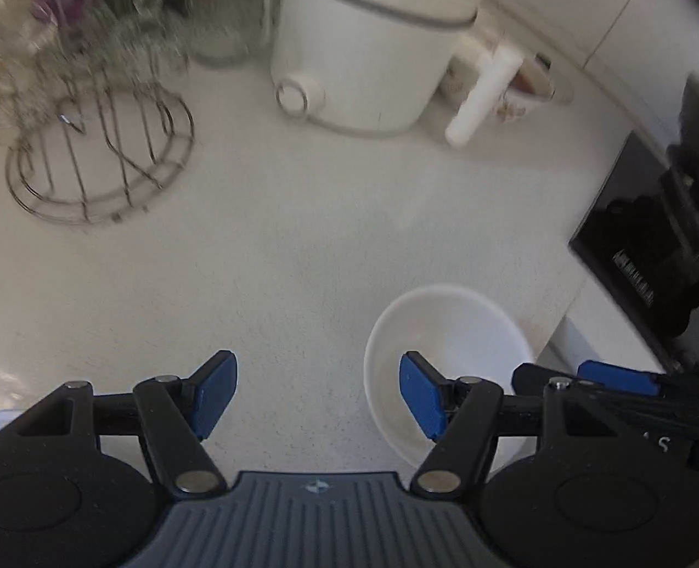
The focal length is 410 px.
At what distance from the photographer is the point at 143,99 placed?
0.307 metres

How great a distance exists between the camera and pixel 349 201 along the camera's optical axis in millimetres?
322

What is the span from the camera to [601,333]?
34.2 centimetres

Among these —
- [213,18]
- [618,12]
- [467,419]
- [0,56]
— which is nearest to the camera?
[467,419]

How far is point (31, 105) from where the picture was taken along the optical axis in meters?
0.210

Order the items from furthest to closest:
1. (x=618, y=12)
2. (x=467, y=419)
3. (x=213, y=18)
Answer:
(x=618, y=12), (x=213, y=18), (x=467, y=419)

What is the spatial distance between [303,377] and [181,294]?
94mm

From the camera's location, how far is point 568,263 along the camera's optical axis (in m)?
0.368

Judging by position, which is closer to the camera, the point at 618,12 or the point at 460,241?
the point at 460,241

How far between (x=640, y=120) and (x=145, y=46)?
85.1 centimetres

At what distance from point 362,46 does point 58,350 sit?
0.299 metres

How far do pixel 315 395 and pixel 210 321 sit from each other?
80 millimetres

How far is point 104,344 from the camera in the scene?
0.723ft

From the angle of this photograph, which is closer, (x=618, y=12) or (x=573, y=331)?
(x=573, y=331)

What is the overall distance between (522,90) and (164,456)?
492 mm

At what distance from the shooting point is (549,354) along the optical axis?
14.70 inches

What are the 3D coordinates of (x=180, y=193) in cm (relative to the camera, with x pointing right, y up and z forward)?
(-12.5, 6.7, 28.3)

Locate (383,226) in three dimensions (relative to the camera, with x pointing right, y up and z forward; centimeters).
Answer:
(2.7, 4.5, 32.1)

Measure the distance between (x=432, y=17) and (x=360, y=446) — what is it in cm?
29.8

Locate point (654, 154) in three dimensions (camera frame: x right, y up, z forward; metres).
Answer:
(0.565, 0.225, 0.572)

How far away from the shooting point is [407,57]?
283 millimetres

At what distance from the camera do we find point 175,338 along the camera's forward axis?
23.8 cm

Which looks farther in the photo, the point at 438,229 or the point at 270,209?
the point at 438,229
